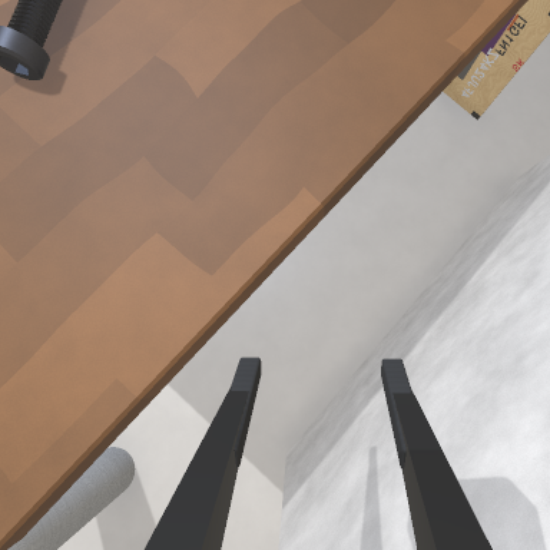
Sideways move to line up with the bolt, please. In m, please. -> left by 0.146
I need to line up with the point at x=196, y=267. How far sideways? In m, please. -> left by 0.064
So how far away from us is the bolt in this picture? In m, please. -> 0.190
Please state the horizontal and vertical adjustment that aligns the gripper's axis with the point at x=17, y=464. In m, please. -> left by 0.139, down by 0.064
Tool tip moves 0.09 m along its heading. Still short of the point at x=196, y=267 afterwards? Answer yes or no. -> no
